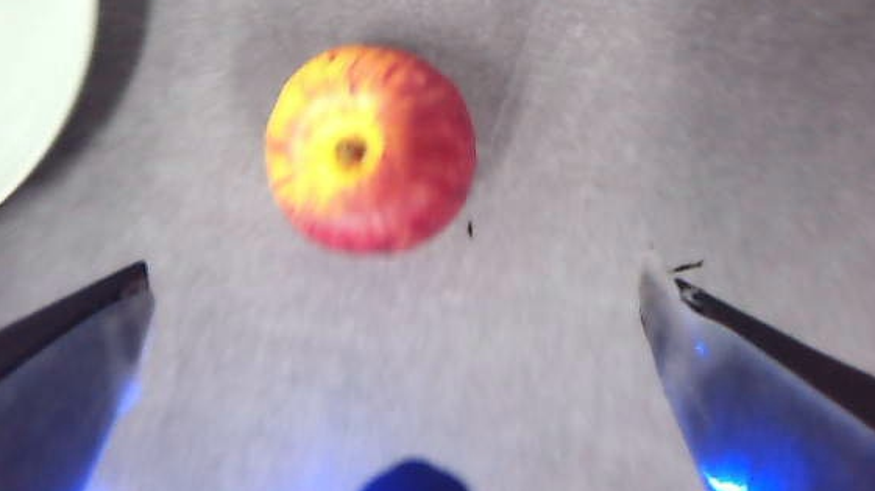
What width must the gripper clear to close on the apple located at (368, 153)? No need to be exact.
7 cm

